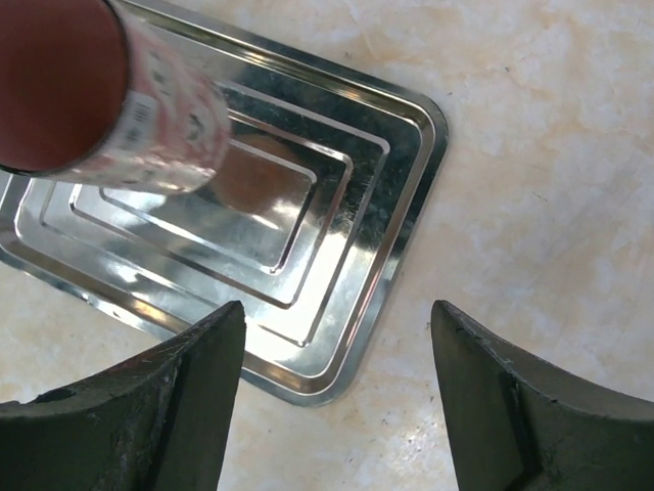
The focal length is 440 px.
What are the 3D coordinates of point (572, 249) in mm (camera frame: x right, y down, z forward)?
(184, 3, 319)

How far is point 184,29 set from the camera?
381 millimetres

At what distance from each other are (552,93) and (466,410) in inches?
11.86

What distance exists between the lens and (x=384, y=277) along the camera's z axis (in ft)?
1.125

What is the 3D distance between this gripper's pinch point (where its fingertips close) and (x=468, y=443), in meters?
0.060

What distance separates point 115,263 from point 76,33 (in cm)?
24.1

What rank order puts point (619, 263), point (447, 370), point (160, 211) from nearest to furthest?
point (447, 370) → point (619, 263) → point (160, 211)

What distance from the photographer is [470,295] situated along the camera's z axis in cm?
33.2

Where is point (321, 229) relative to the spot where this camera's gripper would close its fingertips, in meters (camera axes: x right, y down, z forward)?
(-0.008, -0.034, 0.205)

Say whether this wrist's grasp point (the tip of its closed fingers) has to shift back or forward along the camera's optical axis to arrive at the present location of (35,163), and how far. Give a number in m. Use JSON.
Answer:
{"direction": "forward", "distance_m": 0.040}

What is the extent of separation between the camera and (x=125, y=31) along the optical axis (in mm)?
192

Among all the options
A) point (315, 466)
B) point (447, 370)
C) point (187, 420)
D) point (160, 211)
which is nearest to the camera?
point (187, 420)

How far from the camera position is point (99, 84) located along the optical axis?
18.9cm

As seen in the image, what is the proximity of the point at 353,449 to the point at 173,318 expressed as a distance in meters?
0.182

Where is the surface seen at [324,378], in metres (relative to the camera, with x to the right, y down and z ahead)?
(-0.002, 0.106, 0.351)

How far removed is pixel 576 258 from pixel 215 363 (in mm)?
299

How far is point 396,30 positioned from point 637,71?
18.3cm

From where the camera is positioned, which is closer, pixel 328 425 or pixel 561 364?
pixel 561 364

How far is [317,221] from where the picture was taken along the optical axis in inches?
13.98

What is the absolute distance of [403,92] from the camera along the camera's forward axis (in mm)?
344

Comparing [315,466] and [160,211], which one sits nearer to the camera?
[315,466]

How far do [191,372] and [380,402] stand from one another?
275 mm

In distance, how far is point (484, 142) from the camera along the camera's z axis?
0.334 metres

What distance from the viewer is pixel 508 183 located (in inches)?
12.97

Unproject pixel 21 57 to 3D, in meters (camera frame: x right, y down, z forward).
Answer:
(-0.123, -0.076, 0.184)

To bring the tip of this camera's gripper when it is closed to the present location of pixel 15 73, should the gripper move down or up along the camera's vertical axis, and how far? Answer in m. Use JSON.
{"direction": "up", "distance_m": 0.092}

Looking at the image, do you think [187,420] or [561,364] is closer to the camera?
[187,420]
